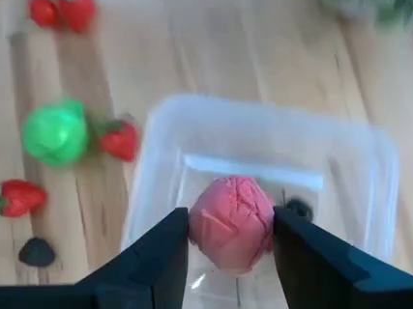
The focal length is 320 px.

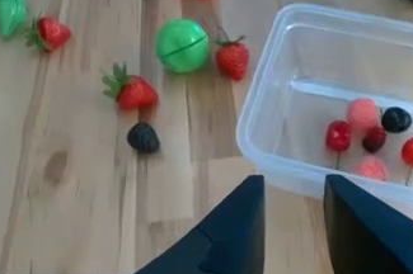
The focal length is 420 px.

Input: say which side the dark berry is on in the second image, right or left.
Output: Left
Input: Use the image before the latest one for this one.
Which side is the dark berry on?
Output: Left
